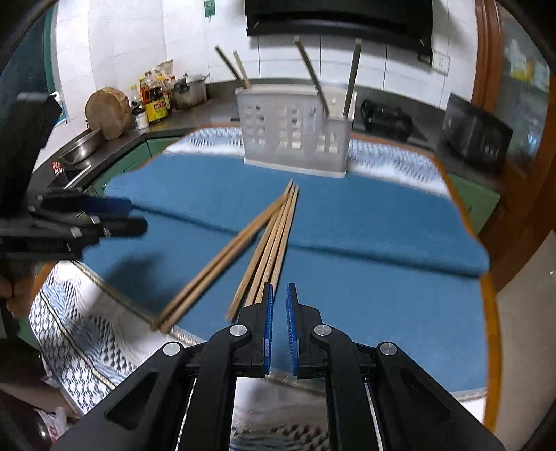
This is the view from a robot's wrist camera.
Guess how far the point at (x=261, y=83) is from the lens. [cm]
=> 93.6cm
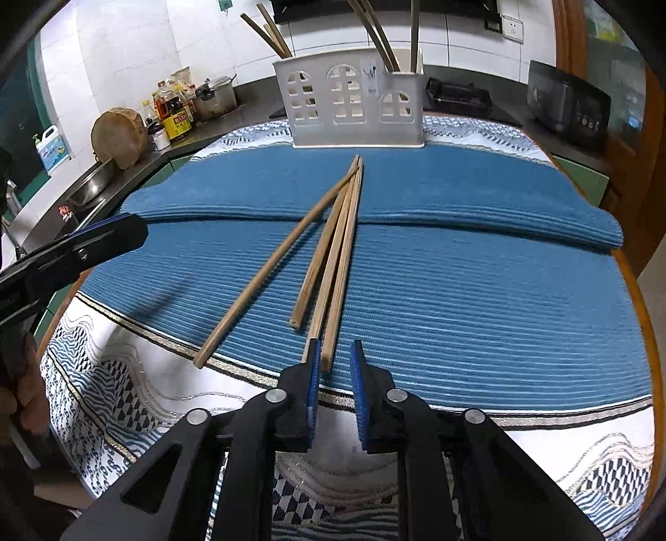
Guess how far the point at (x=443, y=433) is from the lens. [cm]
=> 6.4cm
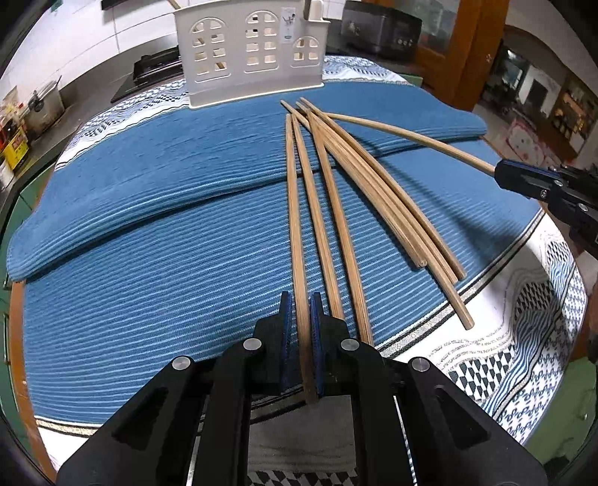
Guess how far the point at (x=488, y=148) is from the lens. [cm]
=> 25.8cm
